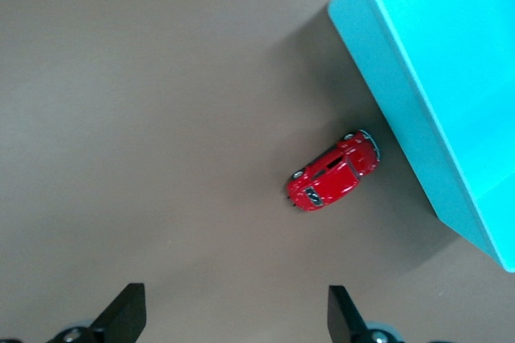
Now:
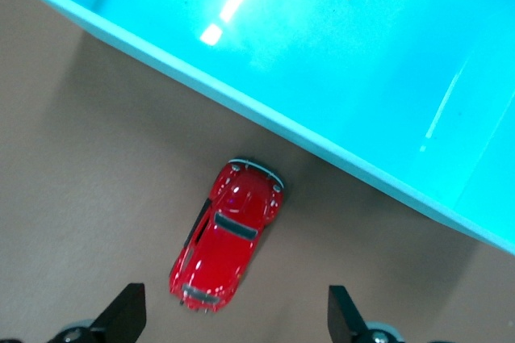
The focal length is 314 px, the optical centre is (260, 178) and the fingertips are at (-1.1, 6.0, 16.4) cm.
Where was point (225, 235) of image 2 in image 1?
[347, 171]
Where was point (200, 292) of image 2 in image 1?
[317, 195]
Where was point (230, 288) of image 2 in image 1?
[332, 200]
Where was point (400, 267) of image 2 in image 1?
[407, 235]
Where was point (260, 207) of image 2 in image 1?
[367, 165]
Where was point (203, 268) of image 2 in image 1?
[327, 182]
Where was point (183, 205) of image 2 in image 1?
[319, 141]
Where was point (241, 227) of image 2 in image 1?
[355, 171]
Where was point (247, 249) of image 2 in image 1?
[353, 184]
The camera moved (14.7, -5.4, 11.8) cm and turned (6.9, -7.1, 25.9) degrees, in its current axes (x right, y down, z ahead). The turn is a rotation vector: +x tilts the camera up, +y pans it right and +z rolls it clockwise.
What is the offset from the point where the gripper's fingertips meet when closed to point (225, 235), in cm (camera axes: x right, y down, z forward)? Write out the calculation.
In image 1: (347, 171)
Lens distortion: small
Corrected for the turn = (347, 171) rotated by (-6.9, 7.1, -25.9) degrees = (385, 160)
Parallax in x = 385 - 225 = 160 px
Pixels from centre = 385 - 260 = 125 px
Depth = (focal length * move right - pixels from centre * move ahead) / parallax = (314 * 14.7 - 125 * 11.8) / 160 = (4615.8 - 1475) / 160 = 3140.8 / 160 = 19.6 cm
Right of the camera = (x - centre x) * depth / focal length = (225 - 260) * 19.6 / 314 = -2.2 cm
Down from the camera = (y - centre y) * depth / focal length = (235 - 178) * 19.6 / 314 = 3.6 cm
From the fingertips = (right, down, depth) - fingertips = (-2.2, 3.6, 19.6) - (-1.1, 6.0, 16.4) = (-1.1, -2.4, 3.2) cm
Between the fingers? no
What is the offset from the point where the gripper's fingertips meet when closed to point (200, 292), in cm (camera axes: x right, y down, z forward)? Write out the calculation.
In image 1: (317, 195)
Lens distortion: small
Corrected for the turn = (317, 195) rotated by (-6.9, 7.1, -25.9) degrees = (368, 196)
Parallax in x = 368 - 200 = 168 px
Pixels from centre = 368 - 260 = 108 px
Depth = (focal length * move right - pixels from centre * move ahead) / parallax = (314 * 14.7 - 108 * 11.8) / 168 = (4615.8 - 1274.4) / 168 = 3341.4 / 168 = 19.9 cm
Right of the camera = (x - centre x) * depth / focal length = (200 - 260) * 19.9 / 314 = -3.8 cm
Down from the camera = (y - centre y) * depth / focal length = (292 - 178) * 19.9 / 314 = 7.2 cm
From the fingertips = (right, down, depth) - fingertips = (-3.8, 7.2, 19.9) - (-1.1, 6.0, 16.4) = (-2.7, 1.2, 3.5) cm
Between the fingers? no
